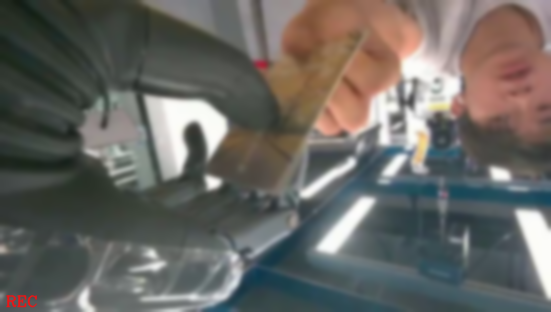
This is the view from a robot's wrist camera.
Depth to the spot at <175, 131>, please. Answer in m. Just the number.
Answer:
2.98
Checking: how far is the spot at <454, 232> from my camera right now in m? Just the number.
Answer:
1.81
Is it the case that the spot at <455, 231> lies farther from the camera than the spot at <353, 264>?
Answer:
no
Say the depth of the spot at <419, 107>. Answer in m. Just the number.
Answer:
1.75
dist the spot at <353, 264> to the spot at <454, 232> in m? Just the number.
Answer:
0.92
